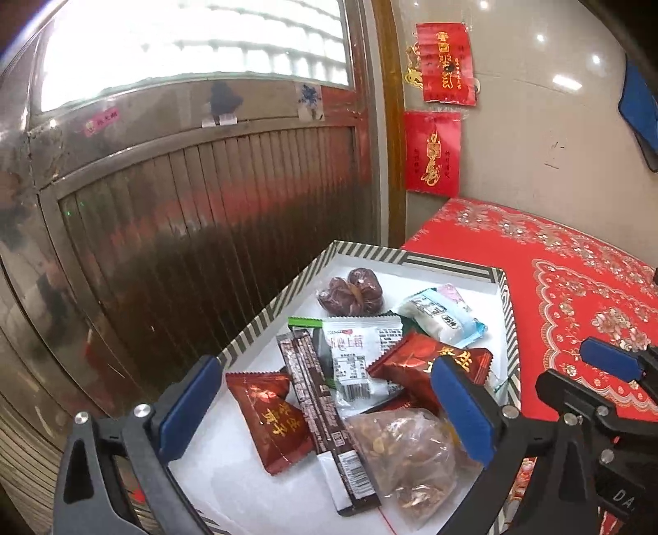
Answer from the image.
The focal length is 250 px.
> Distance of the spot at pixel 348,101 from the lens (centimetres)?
46.9 cm
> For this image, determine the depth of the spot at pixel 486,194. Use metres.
0.591 m
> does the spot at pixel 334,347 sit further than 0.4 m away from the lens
nope
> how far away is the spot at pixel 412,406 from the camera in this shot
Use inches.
5.7 in
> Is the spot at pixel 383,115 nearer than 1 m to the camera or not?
yep
